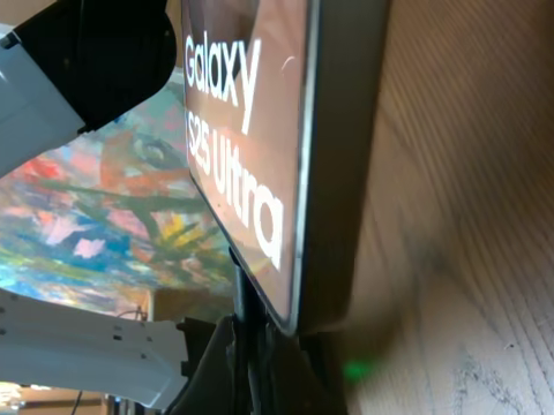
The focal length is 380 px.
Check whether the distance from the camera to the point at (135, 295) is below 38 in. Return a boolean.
false

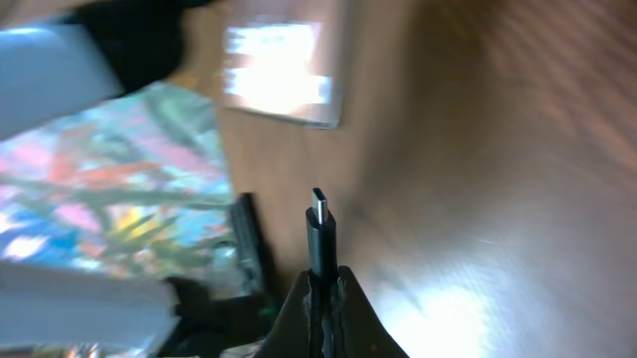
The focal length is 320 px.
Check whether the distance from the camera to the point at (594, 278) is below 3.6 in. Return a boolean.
false

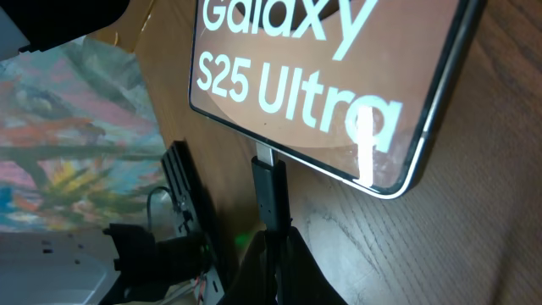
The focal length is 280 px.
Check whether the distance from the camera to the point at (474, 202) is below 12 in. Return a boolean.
true

